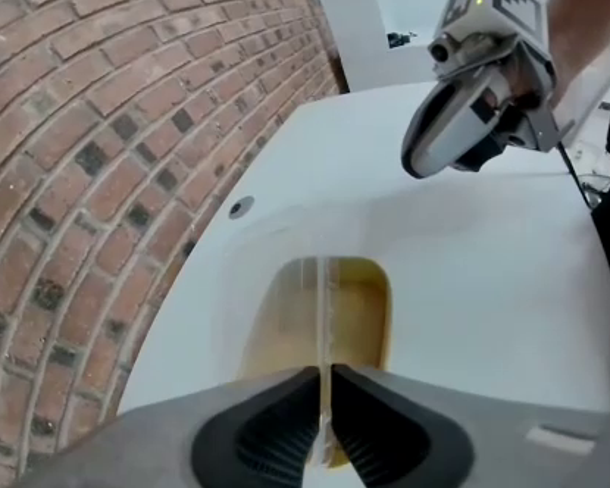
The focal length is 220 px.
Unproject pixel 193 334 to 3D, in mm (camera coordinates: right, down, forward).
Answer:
(-159, 125, 284)

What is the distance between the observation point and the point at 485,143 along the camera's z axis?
0.178 metres

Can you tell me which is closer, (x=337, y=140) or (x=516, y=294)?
(x=516, y=294)

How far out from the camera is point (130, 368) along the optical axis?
0.965ft

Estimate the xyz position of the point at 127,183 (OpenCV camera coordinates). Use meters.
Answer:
(-0.287, -0.102, 0.309)

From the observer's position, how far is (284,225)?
1.107 ft

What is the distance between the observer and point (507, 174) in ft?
0.743

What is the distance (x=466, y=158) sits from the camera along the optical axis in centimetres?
18.7

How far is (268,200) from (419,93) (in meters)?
0.452

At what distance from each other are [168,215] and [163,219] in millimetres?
12

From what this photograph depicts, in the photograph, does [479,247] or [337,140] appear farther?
[337,140]

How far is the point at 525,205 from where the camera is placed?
0.193 meters

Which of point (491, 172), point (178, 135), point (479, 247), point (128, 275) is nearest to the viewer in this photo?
point (479, 247)

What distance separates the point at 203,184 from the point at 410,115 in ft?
1.473

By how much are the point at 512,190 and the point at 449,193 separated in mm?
85

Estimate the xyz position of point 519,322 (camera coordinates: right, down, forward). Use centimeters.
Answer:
(18.8, 6.7, 13.7)

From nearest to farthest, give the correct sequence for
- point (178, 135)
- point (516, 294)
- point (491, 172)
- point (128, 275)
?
point (516, 294)
point (491, 172)
point (128, 275)
point (178, 135)

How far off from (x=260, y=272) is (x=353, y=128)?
357mm

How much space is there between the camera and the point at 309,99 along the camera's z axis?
80.0 centimetres

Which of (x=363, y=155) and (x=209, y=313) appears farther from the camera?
(x=363, y=155)

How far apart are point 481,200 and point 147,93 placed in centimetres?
54.5

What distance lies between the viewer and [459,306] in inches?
6.77

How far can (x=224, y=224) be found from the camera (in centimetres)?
41.0
